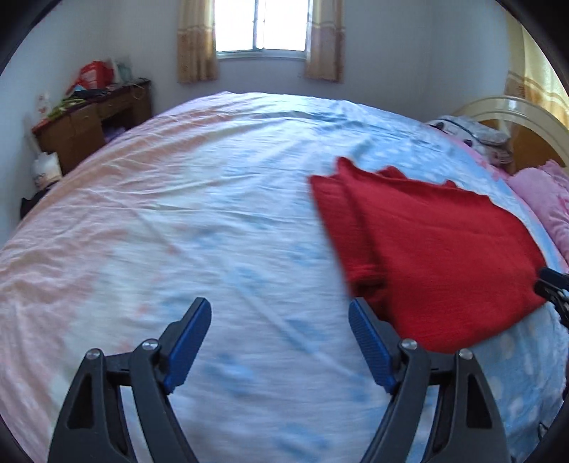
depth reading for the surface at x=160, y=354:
64 mm
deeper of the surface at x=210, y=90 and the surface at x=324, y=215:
the surface at x=210, y=90
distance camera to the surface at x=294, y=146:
332 mm
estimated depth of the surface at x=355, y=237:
162 mm
